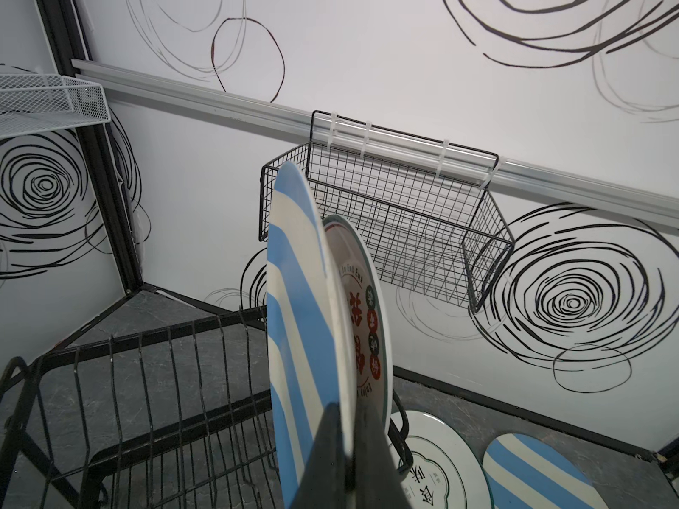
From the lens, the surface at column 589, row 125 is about 0.35 m away.
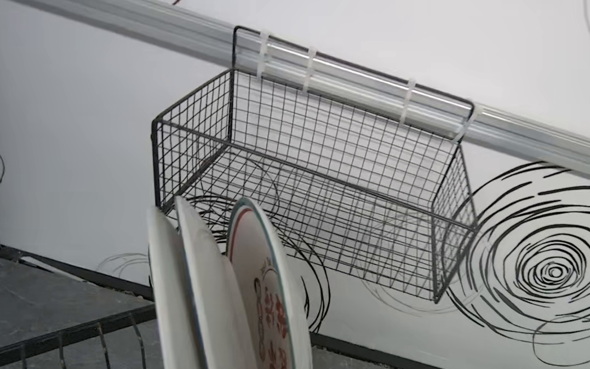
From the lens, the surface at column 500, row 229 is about 0.46 m away.
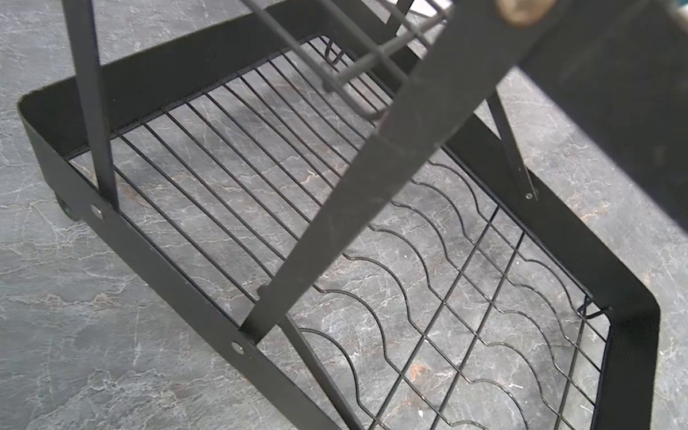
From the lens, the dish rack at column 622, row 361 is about 0.32 m away.
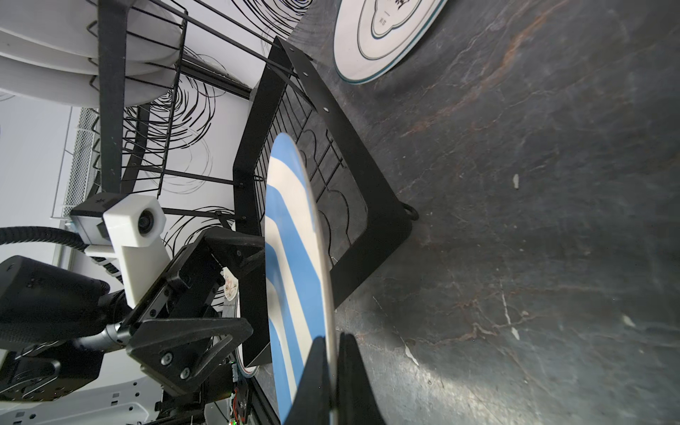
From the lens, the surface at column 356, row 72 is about 0.29 m away.
